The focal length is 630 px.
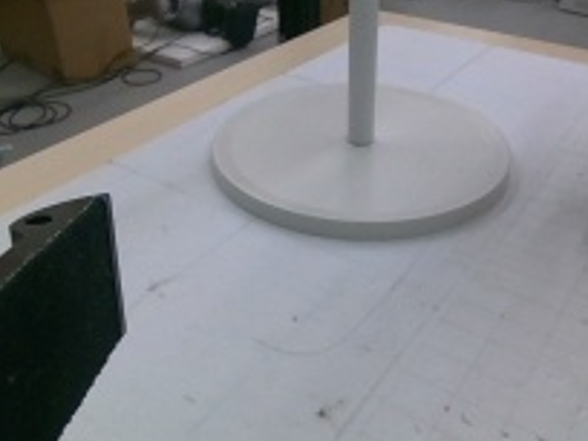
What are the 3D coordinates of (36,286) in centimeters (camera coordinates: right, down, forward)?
(-2.9, 0.7, 7.3)

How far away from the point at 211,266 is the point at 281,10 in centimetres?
175.6

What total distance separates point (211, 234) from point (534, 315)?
18.6 centimetres

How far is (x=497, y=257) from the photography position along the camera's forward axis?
1.149 ft

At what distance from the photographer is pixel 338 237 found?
36.9cm

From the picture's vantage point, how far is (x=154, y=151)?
0.464 meters

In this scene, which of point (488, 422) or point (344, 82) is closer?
point (488, 422)

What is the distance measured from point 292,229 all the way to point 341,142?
0.097 metres

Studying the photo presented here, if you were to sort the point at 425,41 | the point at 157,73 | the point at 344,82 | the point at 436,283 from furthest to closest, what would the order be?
the point at 157,73 > the point at 425,41 > the point at 344,82 > the point at 436,283

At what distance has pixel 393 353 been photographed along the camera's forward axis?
293 millimetres

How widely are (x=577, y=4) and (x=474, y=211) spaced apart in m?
3.177

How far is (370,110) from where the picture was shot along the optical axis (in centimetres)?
42.7

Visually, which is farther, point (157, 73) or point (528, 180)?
point (157, 73)

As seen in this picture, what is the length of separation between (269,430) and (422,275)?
0.412 feet

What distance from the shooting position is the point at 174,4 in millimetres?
2624

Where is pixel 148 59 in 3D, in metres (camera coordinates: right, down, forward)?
(-0.566, -0.633, 2.461)

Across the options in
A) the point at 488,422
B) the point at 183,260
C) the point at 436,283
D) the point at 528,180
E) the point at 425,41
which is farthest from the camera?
the point at 425,41

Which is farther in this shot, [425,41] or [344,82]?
[425,41]

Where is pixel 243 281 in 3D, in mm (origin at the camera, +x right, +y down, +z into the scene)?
(-26, 32, 340)

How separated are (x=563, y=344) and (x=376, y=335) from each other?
89 millimetres

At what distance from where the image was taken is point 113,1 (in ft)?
7.360

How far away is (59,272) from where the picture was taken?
7.8cm

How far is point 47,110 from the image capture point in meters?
2.073
